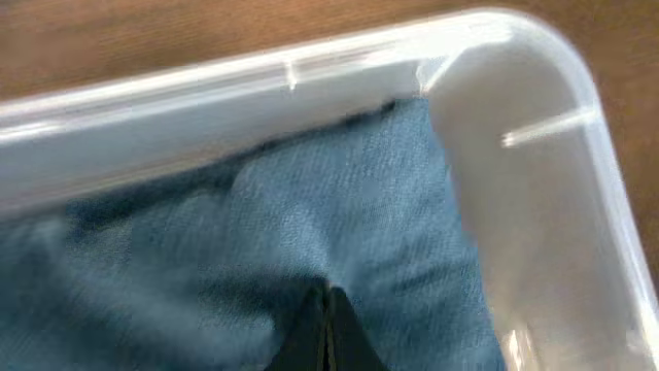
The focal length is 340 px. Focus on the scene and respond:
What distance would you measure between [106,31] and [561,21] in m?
0.301

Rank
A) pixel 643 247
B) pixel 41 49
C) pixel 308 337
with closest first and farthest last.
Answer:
pixel 308 337 → pixel 41 49 → pixel 643 247

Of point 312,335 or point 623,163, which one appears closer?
point 312,335

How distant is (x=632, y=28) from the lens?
23.7 cm

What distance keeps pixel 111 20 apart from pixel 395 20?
0.178 metres

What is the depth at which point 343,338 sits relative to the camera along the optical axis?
0.212 ft

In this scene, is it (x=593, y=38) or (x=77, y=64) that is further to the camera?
(x=593, y=38)

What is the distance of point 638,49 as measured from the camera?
0.774 feet

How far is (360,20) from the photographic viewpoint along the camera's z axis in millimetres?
217

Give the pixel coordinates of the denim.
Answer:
(256, 216)

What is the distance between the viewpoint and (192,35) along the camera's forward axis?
0.680 feet

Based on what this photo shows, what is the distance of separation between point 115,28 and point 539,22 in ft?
0.914

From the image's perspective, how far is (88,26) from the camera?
20.1 cm

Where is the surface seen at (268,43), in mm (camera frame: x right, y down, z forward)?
(-39, -90, 211)

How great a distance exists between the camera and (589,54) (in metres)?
0.232

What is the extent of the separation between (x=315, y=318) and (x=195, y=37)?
0.198m

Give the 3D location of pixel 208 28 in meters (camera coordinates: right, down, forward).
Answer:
(-0.076, -0.099, 0.208)

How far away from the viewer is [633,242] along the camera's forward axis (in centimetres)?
22.7
